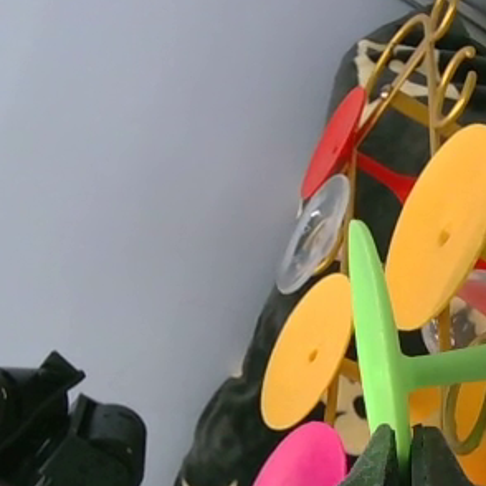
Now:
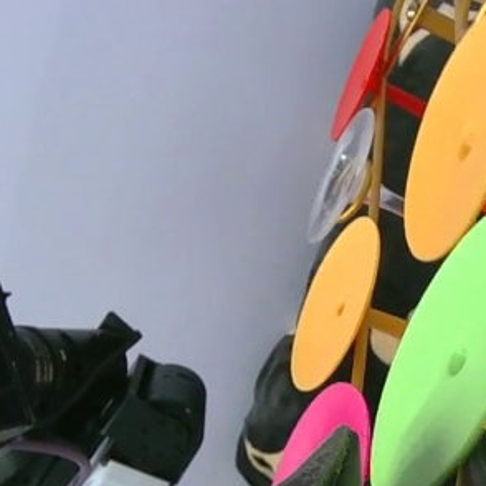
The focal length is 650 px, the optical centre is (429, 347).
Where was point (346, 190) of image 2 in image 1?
[320, 248]
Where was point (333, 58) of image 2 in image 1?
[293, 117]
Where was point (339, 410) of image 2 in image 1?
[314, 447]
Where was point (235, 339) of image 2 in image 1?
[178, 380]
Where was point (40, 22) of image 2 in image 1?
[6, 61]
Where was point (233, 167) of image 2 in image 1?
[189, 212]
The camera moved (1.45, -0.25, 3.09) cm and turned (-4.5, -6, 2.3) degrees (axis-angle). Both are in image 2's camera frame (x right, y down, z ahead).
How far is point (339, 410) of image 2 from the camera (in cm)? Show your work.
Match in image 1: (314, 447)
Lens distortion: small
Without the rotation = (314, 447) rotated by (4.5, 6, -2.3) degrees = (387, 397)
Parallax in x = 387 - 339 = 48 px
Pixels from centre = 387 - 429 = -42 px
Depth = (focal length * move right - pixels from centre * move ahead) / parallax = (650 * 1.45 - (-42) * 3.09) / 48 = (942.5 - (-129.78)) / 48 = 1072.28 / 48 = 22.3 cm
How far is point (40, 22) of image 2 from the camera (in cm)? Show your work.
Match in image 1: (6, 61)
Lens distortion: too large to triangulate
Depth by eye: about 64.4 cm
